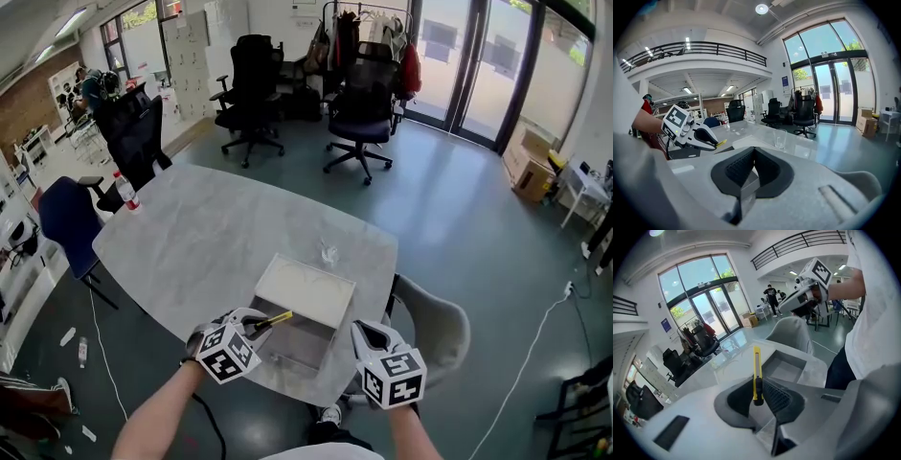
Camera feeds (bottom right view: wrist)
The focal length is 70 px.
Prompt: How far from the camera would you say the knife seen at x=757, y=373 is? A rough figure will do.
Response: 111 millimeters.

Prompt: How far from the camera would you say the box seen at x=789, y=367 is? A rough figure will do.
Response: 236 millimeters.

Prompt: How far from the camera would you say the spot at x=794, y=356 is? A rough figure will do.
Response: 212 millimeters.

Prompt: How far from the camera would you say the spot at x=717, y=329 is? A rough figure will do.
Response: 2875 millimeters.

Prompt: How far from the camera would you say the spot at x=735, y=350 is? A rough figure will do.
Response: 379 millimeters.

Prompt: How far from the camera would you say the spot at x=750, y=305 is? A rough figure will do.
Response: 3539 millimeters.

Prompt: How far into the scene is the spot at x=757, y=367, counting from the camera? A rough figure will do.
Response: 115 millimeters.

